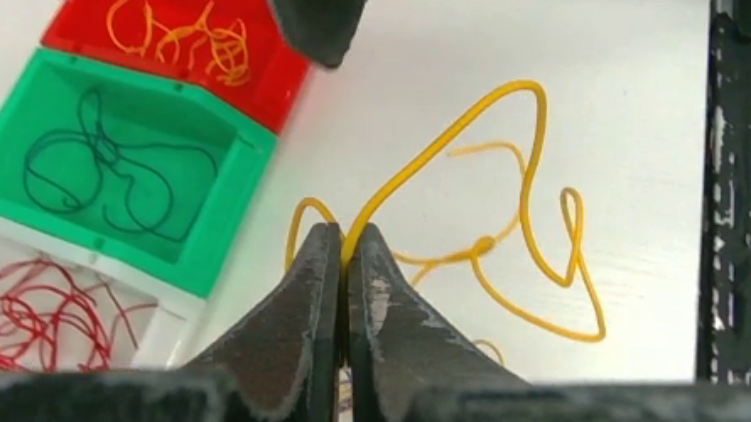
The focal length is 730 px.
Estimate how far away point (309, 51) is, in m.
0.145
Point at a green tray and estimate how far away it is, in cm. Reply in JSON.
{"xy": [118, 161], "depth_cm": 55.1}
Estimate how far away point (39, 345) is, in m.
0.490
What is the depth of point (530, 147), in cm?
49.9
